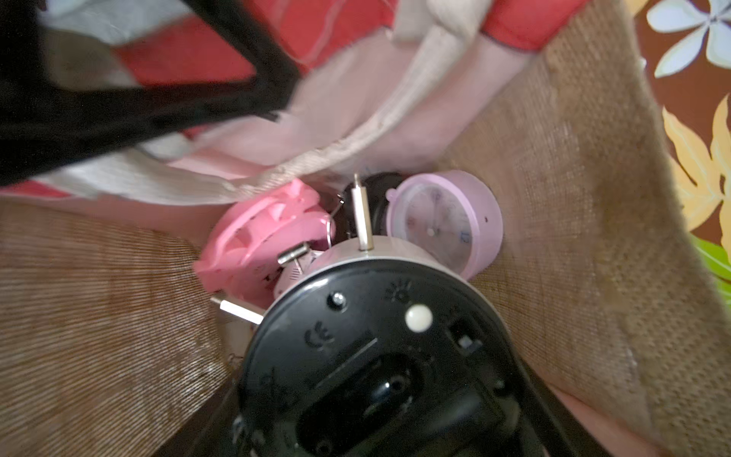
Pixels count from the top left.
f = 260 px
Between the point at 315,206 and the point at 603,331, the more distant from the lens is the point at 315,206.
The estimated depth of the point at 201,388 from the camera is 7 in.
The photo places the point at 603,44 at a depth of 4 in.
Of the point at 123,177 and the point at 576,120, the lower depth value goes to the point at 123,177.
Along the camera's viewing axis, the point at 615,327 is 4 in out.
